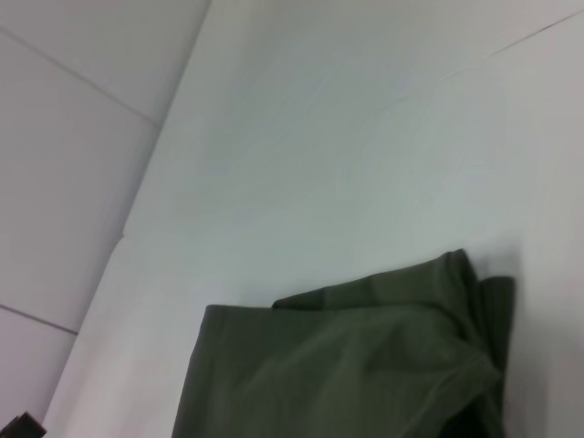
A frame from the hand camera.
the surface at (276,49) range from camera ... 72.2 cm
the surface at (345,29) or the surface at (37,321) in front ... the surface at (345,29)
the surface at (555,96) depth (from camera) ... 32.6 cm
